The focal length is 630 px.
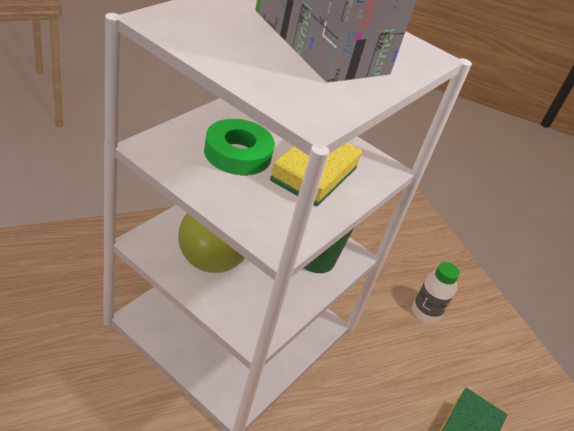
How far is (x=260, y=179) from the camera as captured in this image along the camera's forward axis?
2.013ft

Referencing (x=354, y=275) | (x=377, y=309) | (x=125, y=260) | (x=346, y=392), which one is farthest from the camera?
(x=377, y=309)

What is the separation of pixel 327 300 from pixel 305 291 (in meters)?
0.026

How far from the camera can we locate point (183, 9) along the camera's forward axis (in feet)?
1.813

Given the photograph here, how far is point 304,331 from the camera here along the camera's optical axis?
82.8cm

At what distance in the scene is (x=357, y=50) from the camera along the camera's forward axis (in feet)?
1.636

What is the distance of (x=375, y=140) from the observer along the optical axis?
2667 mm

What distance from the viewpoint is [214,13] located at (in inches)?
21.98

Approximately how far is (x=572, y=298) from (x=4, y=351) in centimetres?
196.2

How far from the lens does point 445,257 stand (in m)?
1.009

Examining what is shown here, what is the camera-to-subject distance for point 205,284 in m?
0.678

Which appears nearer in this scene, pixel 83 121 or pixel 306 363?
pixel 306 363

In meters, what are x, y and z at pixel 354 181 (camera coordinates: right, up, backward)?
(0.069, 0.035, -0.642)

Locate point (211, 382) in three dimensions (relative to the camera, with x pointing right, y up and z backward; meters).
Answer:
(-0.090, -0.199, -0.745)

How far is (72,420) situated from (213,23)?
1.483 feet

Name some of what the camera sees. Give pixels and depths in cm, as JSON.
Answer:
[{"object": "bottle", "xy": [436, 293], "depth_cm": 85.9}, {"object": "box", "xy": [335, 9], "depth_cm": 47.6}]

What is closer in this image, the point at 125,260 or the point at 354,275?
the point at 125,260

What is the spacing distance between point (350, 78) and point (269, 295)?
0.890ft
